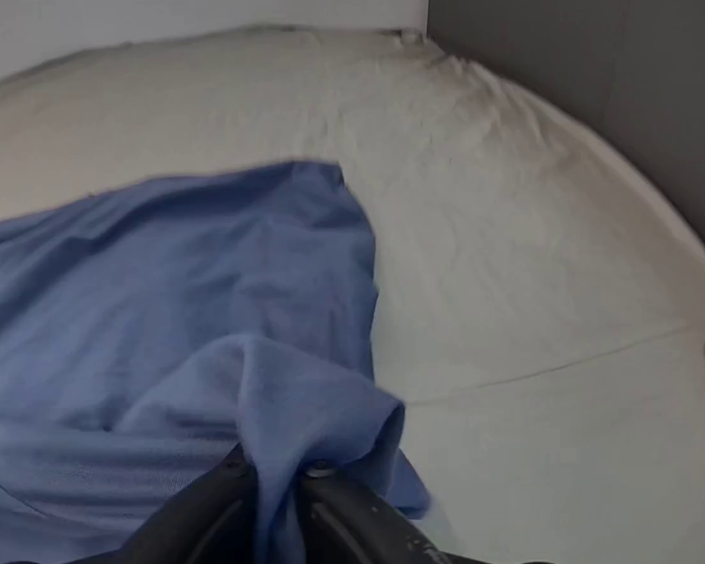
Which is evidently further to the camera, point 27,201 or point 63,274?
point 27,201

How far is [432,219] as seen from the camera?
295 millimetres

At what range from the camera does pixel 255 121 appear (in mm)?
392

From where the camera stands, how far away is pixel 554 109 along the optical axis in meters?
0.566

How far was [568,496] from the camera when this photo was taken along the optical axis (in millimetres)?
155

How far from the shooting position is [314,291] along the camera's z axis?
0.212 m

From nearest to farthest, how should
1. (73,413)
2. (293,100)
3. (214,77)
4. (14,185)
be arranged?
(73,413) → (14,185) → (293,100) → (214,77)

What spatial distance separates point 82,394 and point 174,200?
0.155 meters

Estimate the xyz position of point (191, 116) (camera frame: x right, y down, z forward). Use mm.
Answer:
(-197, -214, 396)

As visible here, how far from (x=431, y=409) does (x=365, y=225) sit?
0.461 ft

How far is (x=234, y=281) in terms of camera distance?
0.209 meters

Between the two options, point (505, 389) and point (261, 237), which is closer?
point (505, 389)

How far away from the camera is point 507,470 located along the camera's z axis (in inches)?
6.45

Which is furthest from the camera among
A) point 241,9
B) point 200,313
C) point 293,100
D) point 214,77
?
point 241,9

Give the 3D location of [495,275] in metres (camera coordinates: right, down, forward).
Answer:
(0.108, -0.005, 0.259)

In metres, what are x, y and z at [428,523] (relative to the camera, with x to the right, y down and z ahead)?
(0.040, 0.111, 0.143)

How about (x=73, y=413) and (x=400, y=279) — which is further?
(x=400, y=279)

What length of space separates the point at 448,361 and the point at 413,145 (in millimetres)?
271

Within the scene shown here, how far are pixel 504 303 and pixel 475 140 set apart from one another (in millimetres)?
268

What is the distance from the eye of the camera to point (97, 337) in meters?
0.168

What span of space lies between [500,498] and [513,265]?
174mm

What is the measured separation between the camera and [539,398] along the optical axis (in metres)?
0.195

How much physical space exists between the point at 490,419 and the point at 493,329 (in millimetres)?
63
